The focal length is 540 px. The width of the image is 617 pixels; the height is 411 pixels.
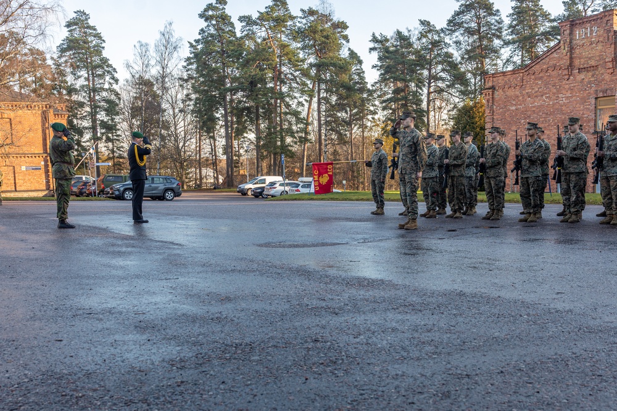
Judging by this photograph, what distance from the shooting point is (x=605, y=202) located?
11828 millimetres

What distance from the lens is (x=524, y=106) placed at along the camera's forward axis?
112 ft

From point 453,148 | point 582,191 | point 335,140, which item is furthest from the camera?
point 335,140

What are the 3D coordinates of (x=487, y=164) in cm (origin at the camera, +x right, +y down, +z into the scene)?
(449, -103, 1341)

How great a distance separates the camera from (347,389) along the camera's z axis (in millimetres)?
2844

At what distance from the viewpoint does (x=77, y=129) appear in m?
63.3

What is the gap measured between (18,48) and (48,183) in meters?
26.3

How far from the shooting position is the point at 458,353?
11.1 feet

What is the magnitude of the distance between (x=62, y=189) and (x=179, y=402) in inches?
398

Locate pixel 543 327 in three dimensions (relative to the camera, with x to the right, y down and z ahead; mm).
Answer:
(1716, 893, 3916)

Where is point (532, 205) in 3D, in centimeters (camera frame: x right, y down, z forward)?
(526, 0, 1255)

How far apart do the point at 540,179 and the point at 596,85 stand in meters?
22.4

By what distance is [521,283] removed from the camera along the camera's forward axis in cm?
548

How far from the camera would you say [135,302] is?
15.9 ft

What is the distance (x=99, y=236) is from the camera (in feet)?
33.1

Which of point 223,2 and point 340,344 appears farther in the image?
point 223,2

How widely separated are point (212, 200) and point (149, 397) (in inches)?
1104

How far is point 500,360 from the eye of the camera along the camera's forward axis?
326 centimetres

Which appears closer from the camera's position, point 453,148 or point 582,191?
point 582,191

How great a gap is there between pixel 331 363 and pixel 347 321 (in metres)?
0.94

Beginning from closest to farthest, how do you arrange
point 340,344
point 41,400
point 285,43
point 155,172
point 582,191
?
1. point 41,400
2. point 340,344
3. point 582,191
4. point 285,43
5. point 155,172

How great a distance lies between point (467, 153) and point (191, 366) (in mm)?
12579

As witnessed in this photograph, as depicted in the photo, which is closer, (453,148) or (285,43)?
(453,148)
